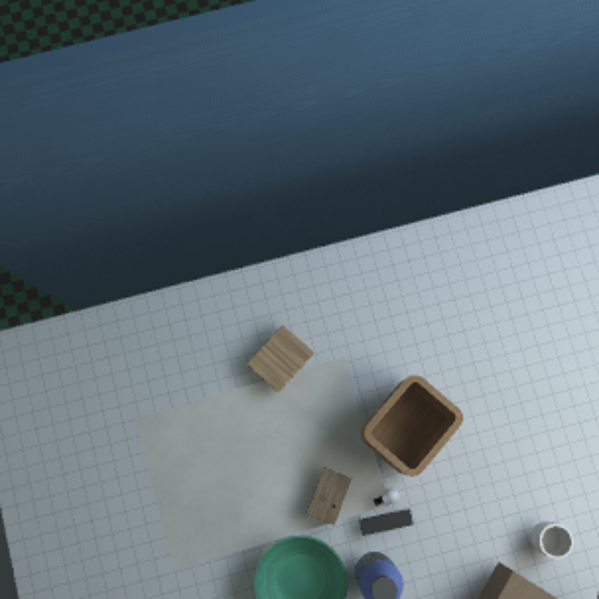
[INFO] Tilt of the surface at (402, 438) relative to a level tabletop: 0°
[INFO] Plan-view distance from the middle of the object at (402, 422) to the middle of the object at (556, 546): 9.4 in
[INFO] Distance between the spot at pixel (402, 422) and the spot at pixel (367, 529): 5.9 in
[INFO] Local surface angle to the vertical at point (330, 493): 87°
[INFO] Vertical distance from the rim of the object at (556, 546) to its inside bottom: 1.6 in
